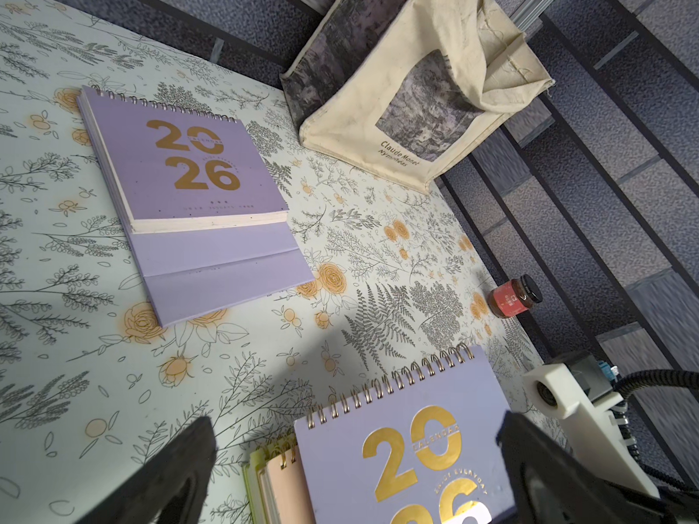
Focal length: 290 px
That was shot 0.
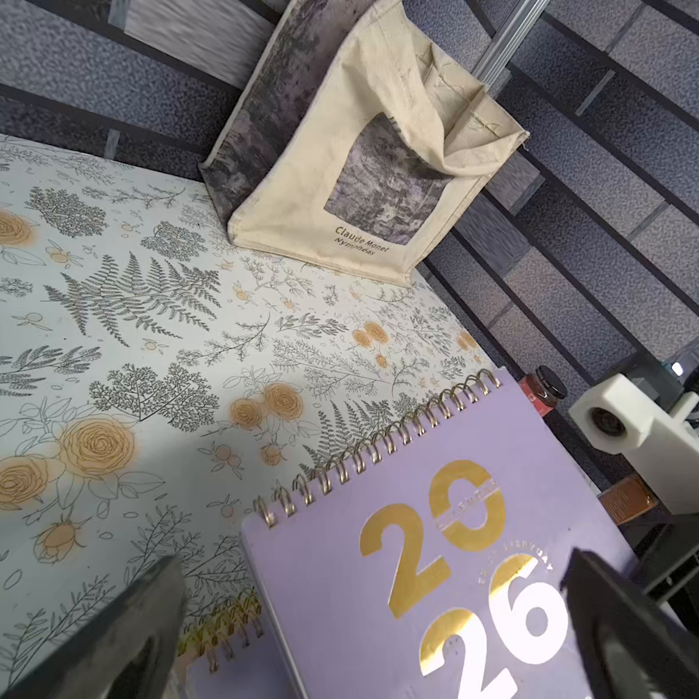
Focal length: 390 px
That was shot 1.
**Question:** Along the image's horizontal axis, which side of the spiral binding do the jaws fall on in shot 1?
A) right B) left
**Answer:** B

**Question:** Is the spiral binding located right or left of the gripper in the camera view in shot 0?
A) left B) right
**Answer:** A

